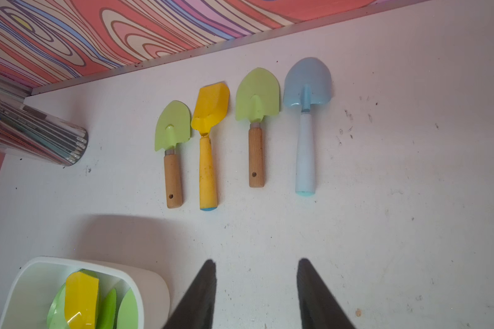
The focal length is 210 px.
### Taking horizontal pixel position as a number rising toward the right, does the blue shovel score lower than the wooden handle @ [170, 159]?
no

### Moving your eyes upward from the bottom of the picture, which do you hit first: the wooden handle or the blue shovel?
the wooden handle

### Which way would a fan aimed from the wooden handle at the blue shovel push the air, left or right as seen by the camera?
right

